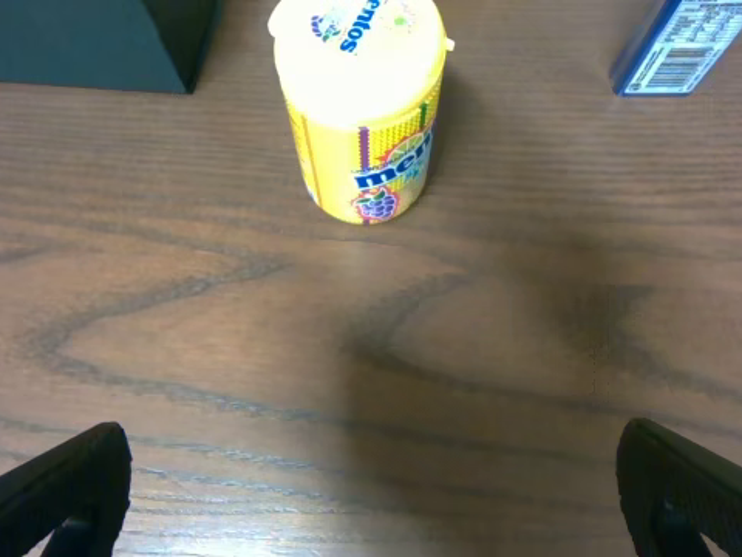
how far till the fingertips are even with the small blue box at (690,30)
That'd be 16.8 cm.

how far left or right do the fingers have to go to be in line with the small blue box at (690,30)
For the small blue box at (690,30): 13.9 cm to the right.

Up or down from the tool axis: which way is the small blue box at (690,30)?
For pointing at the small blue box at (690,30), the required vertical shift in gripper coordinates is up.

